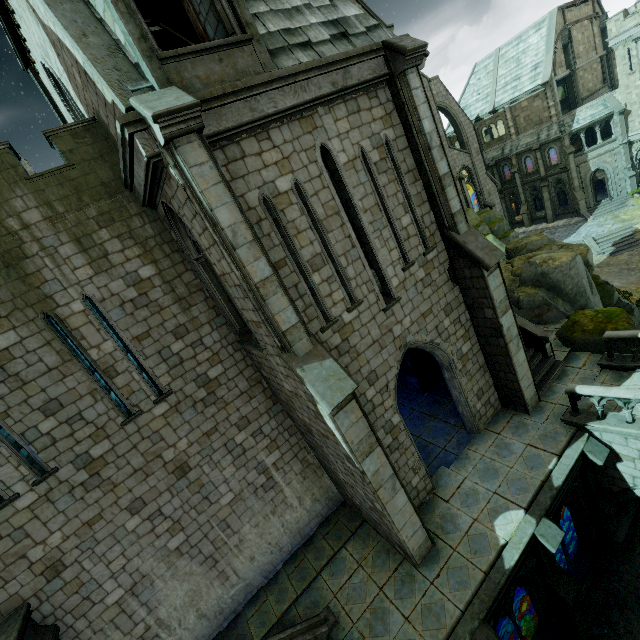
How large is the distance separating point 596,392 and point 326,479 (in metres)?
9.16

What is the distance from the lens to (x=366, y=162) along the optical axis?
8.87m

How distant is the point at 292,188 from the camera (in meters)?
7.68

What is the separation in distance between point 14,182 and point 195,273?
4575 mm

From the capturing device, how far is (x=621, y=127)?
3238cm

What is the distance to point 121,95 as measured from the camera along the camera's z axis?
5.87m

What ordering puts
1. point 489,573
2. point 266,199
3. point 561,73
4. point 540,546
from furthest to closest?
1. point 561,73
2. point 540,546
3. point 489,573
4. point 266,199

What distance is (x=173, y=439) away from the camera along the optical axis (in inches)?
382

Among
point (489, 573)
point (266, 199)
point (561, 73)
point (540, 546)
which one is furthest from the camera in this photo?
point (561, 73)

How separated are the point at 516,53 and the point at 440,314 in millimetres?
43375

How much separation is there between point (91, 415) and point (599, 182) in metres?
53.5

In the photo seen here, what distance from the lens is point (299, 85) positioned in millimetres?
7480

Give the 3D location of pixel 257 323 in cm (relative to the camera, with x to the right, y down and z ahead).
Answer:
(-149, 8, 761)

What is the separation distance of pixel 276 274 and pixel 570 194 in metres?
43.1

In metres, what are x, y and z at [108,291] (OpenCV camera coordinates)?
(-5.82, -0.78, 8.80)

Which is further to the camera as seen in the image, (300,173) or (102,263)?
(102,263)

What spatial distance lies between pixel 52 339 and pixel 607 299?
25707 millimetres

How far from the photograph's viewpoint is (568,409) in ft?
35.7

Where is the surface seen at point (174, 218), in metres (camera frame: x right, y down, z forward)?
(-3.95, -2.75, 8.68)

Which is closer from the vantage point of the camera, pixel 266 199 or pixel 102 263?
pixel 266 199

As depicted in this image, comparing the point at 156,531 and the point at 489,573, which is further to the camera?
the point at 156,531

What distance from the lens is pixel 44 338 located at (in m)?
8.17

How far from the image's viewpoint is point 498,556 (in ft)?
27.8
